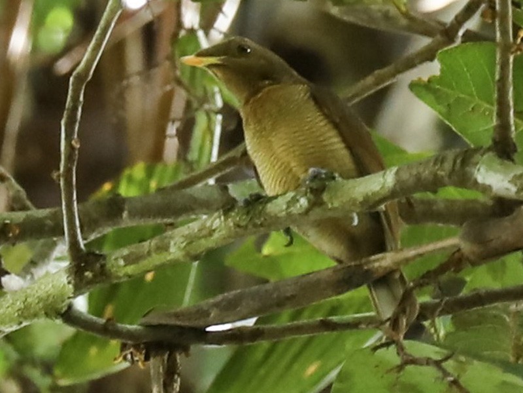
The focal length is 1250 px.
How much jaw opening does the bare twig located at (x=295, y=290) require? 1.2 centimeters
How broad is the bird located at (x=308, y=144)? 6.1 centimeters
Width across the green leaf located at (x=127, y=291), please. 6.5 centimeters
